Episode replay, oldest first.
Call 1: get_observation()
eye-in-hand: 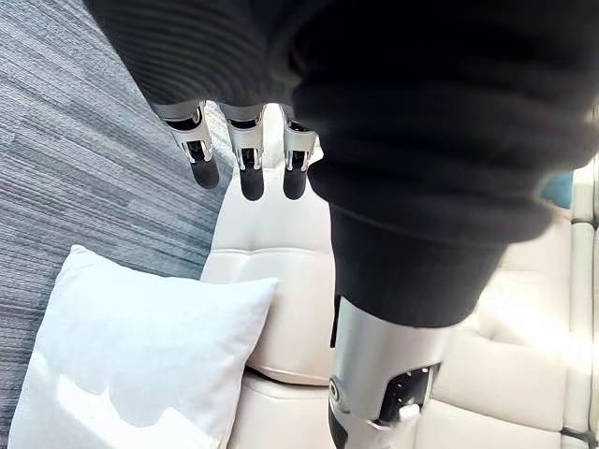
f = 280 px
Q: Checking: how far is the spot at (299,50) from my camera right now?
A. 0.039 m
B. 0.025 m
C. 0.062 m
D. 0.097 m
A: C
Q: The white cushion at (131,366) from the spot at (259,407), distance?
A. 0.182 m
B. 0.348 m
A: A
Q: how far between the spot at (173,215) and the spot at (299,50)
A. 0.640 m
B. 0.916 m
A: A
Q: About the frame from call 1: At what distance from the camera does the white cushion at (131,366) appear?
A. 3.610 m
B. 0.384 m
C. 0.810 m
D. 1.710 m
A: B
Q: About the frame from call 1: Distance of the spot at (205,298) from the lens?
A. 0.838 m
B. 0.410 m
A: B
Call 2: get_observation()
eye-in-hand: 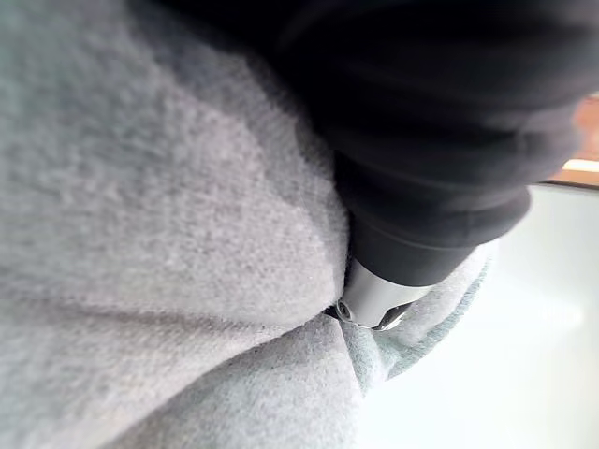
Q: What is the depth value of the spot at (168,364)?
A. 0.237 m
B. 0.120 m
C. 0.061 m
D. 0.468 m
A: C
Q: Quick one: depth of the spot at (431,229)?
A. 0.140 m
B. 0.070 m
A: B
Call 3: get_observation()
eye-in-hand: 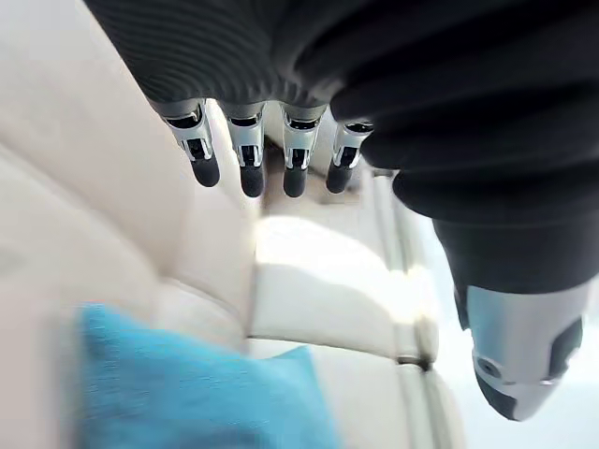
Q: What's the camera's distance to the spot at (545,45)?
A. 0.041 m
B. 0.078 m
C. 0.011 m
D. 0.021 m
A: A
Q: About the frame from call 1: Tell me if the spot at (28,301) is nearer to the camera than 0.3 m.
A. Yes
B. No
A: B
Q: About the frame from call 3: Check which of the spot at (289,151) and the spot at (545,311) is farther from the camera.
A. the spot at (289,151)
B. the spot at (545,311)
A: A
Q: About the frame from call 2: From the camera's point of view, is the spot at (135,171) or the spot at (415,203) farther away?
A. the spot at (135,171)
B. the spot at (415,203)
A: B
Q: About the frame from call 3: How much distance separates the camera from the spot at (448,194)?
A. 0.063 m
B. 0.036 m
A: A
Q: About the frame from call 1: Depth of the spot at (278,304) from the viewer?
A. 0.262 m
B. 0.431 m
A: B
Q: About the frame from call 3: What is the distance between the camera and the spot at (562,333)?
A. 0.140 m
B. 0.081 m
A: B
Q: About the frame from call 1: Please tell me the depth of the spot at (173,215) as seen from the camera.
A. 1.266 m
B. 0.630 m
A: B
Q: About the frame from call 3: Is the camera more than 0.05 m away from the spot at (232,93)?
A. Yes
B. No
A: A
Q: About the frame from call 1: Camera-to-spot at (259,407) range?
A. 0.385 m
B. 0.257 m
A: A
